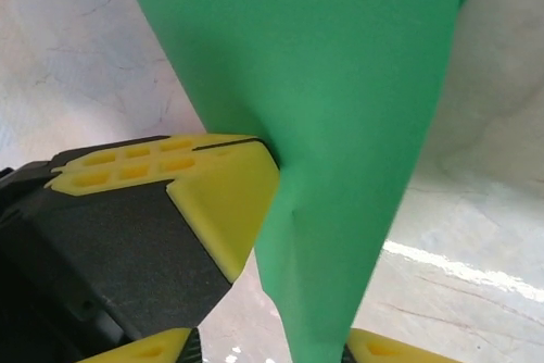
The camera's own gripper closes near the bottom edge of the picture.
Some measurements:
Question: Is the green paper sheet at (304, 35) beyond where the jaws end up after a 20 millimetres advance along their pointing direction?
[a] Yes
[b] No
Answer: [a]

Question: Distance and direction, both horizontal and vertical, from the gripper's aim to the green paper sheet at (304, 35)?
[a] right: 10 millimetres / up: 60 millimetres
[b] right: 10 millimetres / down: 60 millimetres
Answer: [a]

